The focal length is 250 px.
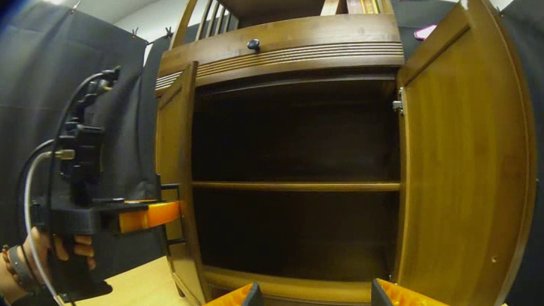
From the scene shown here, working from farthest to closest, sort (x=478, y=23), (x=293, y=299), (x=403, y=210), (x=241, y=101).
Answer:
(x=241, y=101), (x=293, y=299), (x=403, y=210), (x=478, y=23)

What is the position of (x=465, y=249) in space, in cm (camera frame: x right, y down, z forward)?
(17.1, 9.7, 14.6)

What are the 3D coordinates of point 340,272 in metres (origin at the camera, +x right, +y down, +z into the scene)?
(0.176, 0.366, 0.554)

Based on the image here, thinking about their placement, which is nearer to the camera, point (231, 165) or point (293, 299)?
point (293, 299)

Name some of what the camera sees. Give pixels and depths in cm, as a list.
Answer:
- shoe cabinet (295,42): 45.0 cm

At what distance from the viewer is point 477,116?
0.14m

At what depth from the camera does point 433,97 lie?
0.23 m

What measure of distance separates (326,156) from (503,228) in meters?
0.69

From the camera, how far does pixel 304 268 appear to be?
0.61 m

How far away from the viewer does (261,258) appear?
2.348ft

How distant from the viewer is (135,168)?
114.9 centimetres

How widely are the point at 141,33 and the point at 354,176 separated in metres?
1.87

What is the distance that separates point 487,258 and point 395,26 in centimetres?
48.3

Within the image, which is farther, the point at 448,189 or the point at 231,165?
the point at 231,165

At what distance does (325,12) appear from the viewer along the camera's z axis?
601 mm

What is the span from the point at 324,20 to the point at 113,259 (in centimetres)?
141.9

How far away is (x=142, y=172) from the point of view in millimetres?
1187

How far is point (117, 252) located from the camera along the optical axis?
96.6 centimetres
